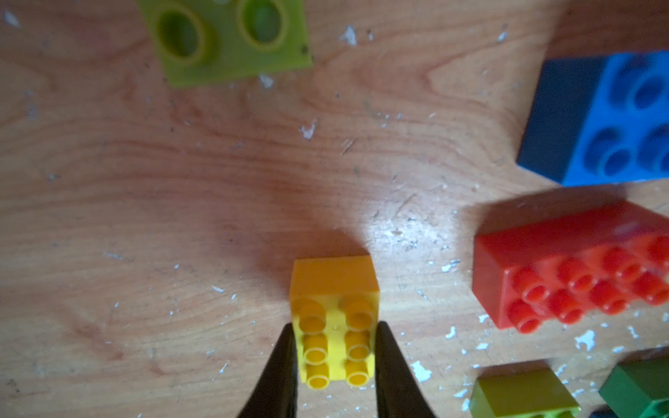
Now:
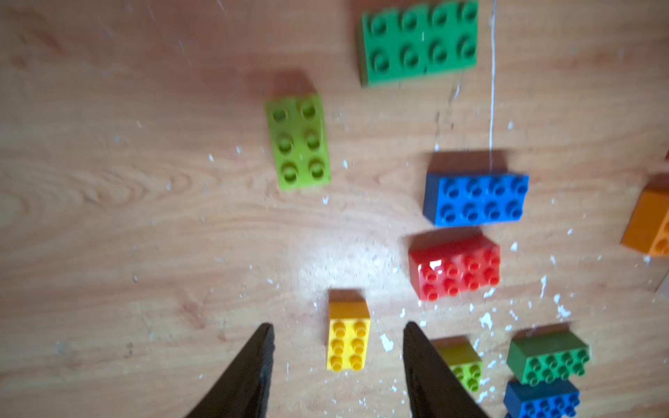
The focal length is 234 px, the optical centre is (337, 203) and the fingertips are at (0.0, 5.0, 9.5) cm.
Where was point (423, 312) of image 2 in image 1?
[485, 331]
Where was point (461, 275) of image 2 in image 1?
[591, 286]
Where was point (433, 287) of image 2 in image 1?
[530, 307]
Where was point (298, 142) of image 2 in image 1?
out of view
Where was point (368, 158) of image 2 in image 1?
[407, 18]
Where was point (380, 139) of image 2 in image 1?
out of view
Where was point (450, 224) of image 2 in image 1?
[604, 179]
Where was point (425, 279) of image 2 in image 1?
[521, 294]
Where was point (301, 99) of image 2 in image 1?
out of view
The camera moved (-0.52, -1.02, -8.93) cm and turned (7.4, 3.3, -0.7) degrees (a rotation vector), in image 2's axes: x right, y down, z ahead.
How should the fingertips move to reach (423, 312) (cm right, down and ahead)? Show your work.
Same point in image 1: (485, 331)
Lens distortion: small
Without the rotation = (485, 331) rotated by (-7.4, -3.3, 0.7) degrees = (476, 370)
Parallax in y = 370 − 312 = 58 px
Pixels from centre = 370 − 203 = 167 px
Depth = (focal length × move down − pixels from centre × move ahead) ÷ parallax = (234 × (-1.02) − 167 × (-8.93)) ÷ 58 = (-238.68 − (-1491.31)) ÷ 58 = 1252.63 ÷ 58 = 21.6 cm
Right of the camera ≈ 7.9 cm
Down from the camera ≈ 9.5 cm
From the fingertips = (right, down, depth) − fingertips = (7.9, 9.5, 21.6) − (0.0, 5.0, 9.5) = (7.9, 4.5, 12.1) cm
Between the fingers? no
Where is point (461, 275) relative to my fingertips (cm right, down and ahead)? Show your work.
Same point in image 1: (591, 286)
Lens distortion: small
Without the rotation = (591, 286) rotated by (-7.4, -3.3, 0.7) degrees = (575, 319)
Parallax in x = 575 − 461 = 114 px
Pixels from centre = 575 − 337 = 238 px
Depth = (focal length × move right − pixels from centre × move ahead) ÷ parallax = (234 × (-0.52) − 238 × (-8.93)) ÷ 114 = (-121.68 − (-2125.34)) ÷ 114 = 2003.66 ÷ 114 = 17.6 cm
Right of the camera ≈ 9.3 cm
Down from the camera ≈ 5.1 cm
From the fingertips = (right, down, depth) − fingertips = (9.3, 5.1, 17.6) − (0.0, 5.0, 9.5) = (9.3, 0.1, 8.1) cm
Between the fingers? no
